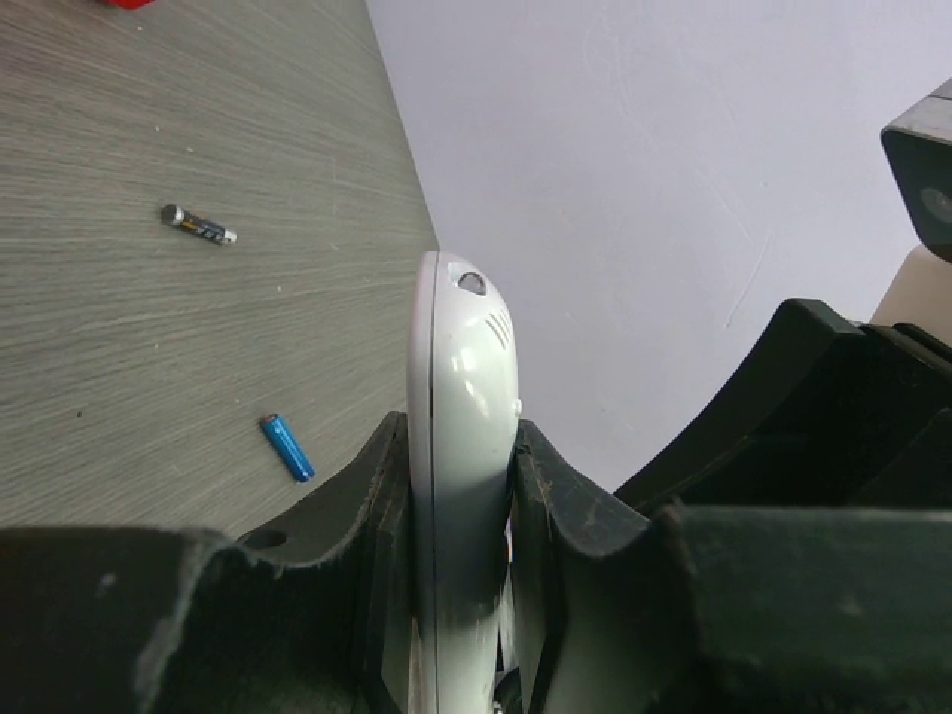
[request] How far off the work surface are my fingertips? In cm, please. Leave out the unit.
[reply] 15.3
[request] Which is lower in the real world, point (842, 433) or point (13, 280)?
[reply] point (13, 280)
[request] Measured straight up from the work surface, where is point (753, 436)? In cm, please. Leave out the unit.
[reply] 22.1
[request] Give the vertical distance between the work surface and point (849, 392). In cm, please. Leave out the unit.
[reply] 24.5
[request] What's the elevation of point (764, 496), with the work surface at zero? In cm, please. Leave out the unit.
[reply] 22.2
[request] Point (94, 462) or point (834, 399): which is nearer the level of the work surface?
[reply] point (94, 462)
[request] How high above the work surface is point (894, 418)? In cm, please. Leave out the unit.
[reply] 24.9
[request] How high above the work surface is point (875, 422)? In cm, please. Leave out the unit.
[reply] 24.7
